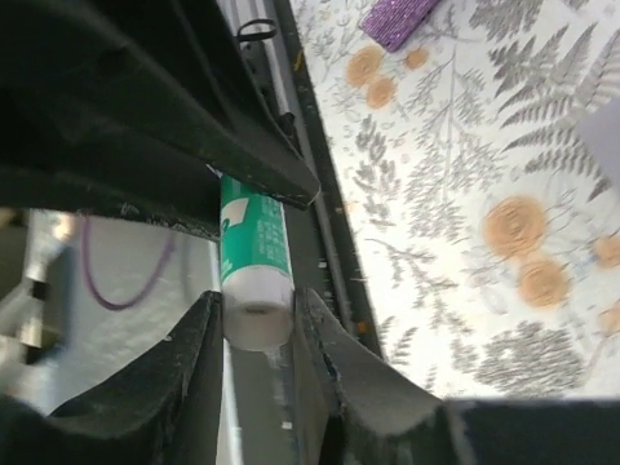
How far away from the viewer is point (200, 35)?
169 mm

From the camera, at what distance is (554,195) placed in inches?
13.82

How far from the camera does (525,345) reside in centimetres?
33.5

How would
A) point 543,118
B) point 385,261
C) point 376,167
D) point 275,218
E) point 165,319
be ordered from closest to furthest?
point 275,218 → point 543,118 → point 385,261 → point 376,167 → point 165,319

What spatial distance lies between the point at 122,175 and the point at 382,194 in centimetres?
30.6

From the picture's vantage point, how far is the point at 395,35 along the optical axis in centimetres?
45.9

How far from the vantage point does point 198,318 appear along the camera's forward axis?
11.4cm

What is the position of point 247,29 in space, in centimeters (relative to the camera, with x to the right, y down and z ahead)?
(-7.4, -23.9, 64.8)

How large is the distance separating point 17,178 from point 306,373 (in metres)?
0.089

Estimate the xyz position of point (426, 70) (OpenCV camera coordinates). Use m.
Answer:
(0.091, -0.128, 0.450)

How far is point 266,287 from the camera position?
0.138m

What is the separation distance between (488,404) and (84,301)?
757 millimetres

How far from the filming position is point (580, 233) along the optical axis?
33.4cm

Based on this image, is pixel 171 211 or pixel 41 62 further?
pixel 171 211

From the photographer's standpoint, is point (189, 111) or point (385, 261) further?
point (385, 261)

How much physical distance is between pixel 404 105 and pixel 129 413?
0.419 meters

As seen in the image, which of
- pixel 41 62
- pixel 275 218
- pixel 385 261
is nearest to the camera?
pixel 41 62

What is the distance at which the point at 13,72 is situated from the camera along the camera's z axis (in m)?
0.106

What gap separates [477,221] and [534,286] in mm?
58

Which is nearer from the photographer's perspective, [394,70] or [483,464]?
[483,464]

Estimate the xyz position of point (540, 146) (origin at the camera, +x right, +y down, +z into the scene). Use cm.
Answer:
(14.5, -5.5, 36.7)

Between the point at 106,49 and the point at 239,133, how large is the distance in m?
0.047

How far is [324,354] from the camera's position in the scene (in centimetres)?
9.5
